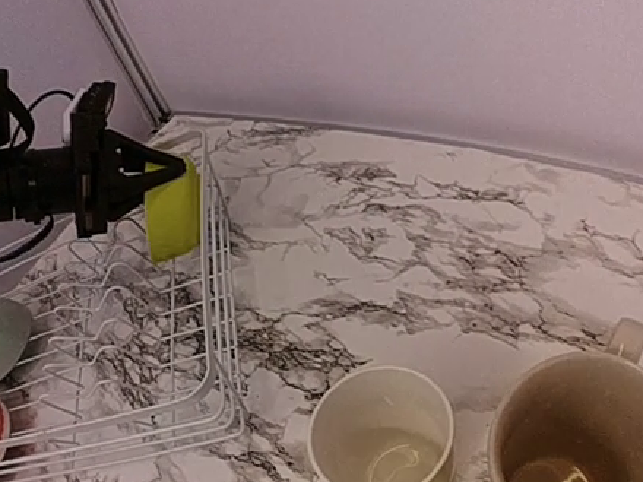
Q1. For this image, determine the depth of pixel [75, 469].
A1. 0.399m

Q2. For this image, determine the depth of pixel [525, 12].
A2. 0.414m

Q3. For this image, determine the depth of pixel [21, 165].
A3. 0.351m

